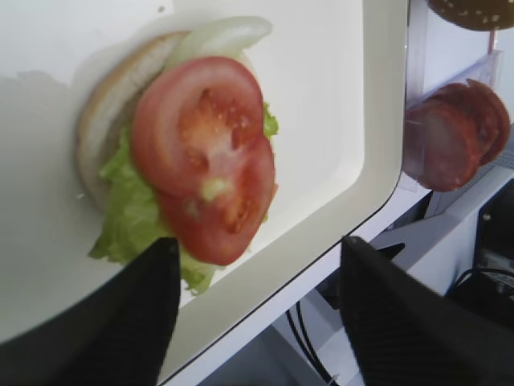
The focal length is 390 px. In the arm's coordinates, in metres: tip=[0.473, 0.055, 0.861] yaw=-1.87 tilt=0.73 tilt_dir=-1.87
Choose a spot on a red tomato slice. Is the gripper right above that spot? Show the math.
Red tomato slice: pixel (198, 120)
Where the gripper would land: (186, 218)
Offset right in the image ≈ 0.010 m
Offset up in the image ≈ 0.036 m
Image right, in the arm's axes = (cos(yaw), sin(yaw)) = (cos(-1.87), sin(-1.87)) = (-0.295, -0.956)
Image up, in the arm's axes = (-sin(yaw), cos(yaw)) = (0.956, -0.295)
Move = offset right · image right + offset up · image up = 0.010 · (-0.295, -0.956) + 0.036 · (0.956, -0.295) = (0.031, -0.020) m
Goal = tip + move = (0.473, 0.055) + (0.031, -0.020) = (0.504, 0.035) m
Distance to move = √(0.031² + (-0.020)²) = 0.037 m
Lined up (within 0.02 m)? 0.037 ≥ 0.02, so no
